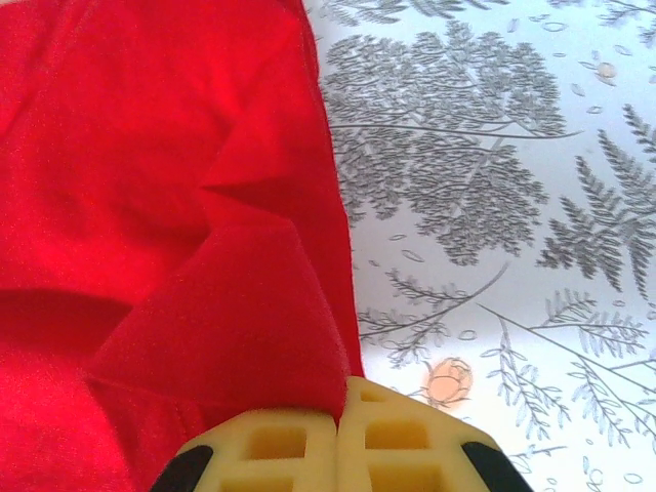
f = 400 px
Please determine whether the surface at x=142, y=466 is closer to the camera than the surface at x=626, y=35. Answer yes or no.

Yes

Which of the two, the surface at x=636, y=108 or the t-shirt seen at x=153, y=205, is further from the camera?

The surface at x=636, y=108

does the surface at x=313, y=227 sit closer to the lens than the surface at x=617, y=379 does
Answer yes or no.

Yes

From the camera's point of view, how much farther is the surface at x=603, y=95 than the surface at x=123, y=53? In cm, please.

3.8 cm

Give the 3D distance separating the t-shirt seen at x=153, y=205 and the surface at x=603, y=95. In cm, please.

20.2 cm

